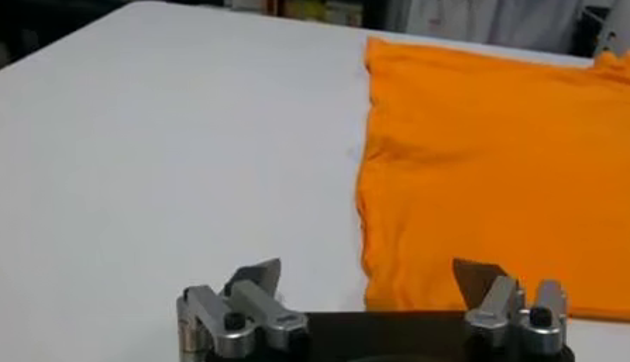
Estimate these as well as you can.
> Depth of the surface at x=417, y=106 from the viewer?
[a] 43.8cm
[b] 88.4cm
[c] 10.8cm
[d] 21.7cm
[a]
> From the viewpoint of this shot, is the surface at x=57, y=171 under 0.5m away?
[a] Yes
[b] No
[a]
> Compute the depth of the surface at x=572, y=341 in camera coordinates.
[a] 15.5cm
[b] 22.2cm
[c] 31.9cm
[b]
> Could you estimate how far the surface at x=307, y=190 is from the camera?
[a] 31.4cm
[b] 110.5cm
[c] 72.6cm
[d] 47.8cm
[a]
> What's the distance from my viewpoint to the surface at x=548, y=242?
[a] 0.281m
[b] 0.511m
[a]
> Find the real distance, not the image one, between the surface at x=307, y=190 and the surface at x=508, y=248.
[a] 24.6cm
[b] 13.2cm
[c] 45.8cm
[b]
